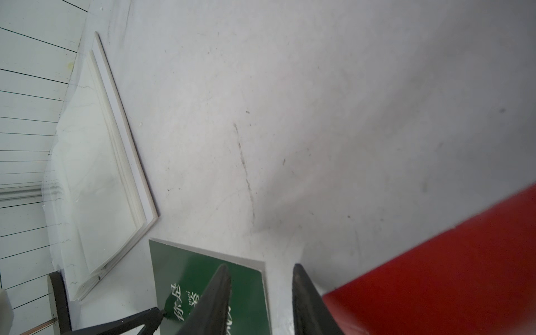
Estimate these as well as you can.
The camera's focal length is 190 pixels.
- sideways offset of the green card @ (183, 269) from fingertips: 2.7 inches to the left
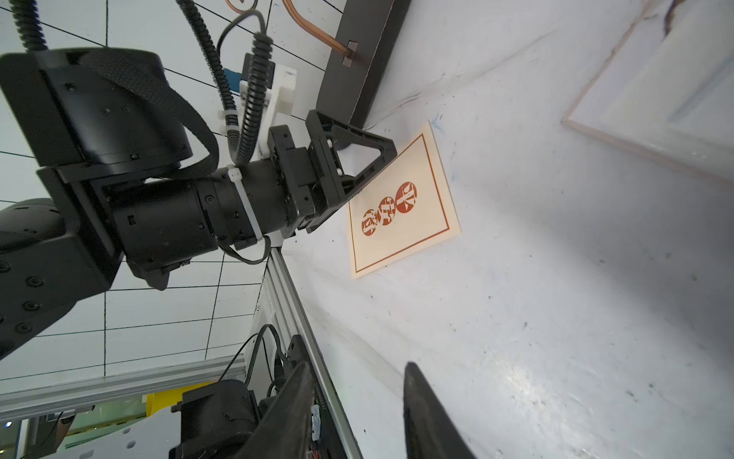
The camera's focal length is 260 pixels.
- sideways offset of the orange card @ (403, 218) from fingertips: 1.7 inches to the right
